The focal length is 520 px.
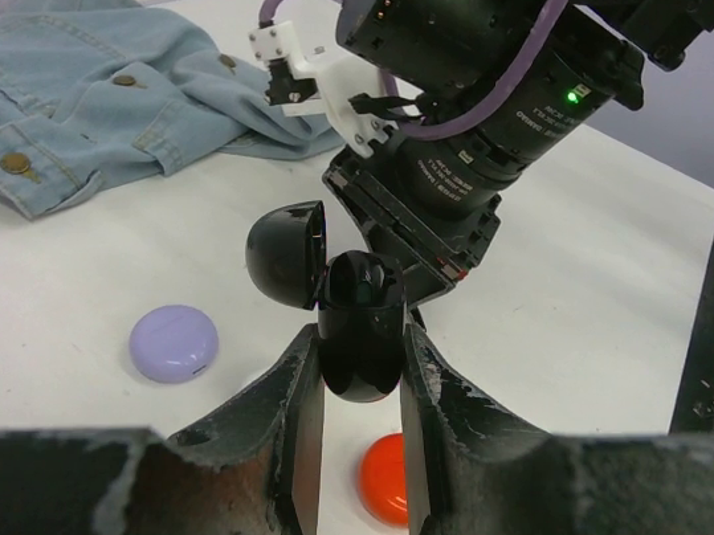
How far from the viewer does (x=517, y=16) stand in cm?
20.2

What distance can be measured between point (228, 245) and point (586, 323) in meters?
0.28

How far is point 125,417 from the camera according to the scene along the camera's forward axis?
280mm

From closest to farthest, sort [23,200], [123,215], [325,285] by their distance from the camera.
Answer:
[325,285]
[23,200]
[123,215]

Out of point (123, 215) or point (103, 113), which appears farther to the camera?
point (103, 113)

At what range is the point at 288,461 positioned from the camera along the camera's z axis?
73 millimetres

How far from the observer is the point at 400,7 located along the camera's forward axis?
0.19m

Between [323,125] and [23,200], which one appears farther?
[323,125]

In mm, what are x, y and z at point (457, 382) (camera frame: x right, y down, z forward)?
(20, 22, 99)

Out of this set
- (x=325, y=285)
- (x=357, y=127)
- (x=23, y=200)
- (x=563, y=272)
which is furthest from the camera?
(x=563, y=272)

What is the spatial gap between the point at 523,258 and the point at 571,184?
159 millimetres

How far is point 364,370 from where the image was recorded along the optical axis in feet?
0.38

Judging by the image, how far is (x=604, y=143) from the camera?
0.64 metres

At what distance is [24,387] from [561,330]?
35.6 centimetres

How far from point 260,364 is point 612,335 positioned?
27.5cm

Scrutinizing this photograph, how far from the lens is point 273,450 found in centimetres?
6.8

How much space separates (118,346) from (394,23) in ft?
0.78

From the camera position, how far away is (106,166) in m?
0.39

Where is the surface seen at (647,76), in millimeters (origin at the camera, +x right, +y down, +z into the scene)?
(378, -249, 657)

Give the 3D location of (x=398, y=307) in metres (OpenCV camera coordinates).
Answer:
(0.009, 0.009, 0.117)

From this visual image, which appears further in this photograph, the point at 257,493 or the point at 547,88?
the point at 547,88

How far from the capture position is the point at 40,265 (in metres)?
0.34

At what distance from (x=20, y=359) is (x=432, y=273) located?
0.777 feet
